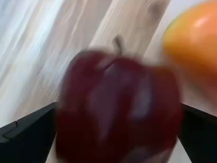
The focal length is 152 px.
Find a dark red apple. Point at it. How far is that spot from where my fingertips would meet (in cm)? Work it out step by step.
Where the fingertips would meet: pixel (114, 108), depth: about 11.0 cm
Dark red apple: pixel (120, 106), depth: about 7.4 cm
Ahead = object depth - fingertip depth = 7.4 - 11.0 = -3.6 cm
Right of the fingertips: about 0.0 cm
Down from the fingertips: about -0.7 cm
Straight-line distance = sqrt(ahead^2 + right^2 + down^2) = sqrt((-3.6)^2 + 0.0^2 + (-0.7)^2) = 3.7 cm
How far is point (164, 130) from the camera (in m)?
0.08
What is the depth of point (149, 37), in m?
0.13
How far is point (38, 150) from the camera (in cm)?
7.7
